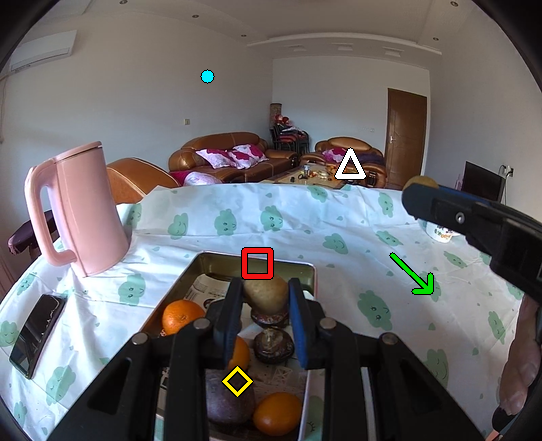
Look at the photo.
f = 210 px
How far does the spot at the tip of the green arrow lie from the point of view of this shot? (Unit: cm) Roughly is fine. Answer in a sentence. The camera is 23 cm from the spot at the tip of the green arrow.
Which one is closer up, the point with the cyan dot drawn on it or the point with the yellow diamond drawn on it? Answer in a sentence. It looks like the point with the yellow diamond drawn on it is nearer.
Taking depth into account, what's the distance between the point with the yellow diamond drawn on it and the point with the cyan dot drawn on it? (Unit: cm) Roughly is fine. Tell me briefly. Roughly 356 cm.
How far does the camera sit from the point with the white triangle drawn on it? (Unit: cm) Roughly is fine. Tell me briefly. Somewhere near 317 cm.
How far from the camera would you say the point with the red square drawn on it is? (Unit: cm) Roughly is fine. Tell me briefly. Approximately 25 cm.
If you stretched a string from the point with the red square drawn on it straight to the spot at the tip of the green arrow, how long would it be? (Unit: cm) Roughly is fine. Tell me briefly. Close to 26 cm.
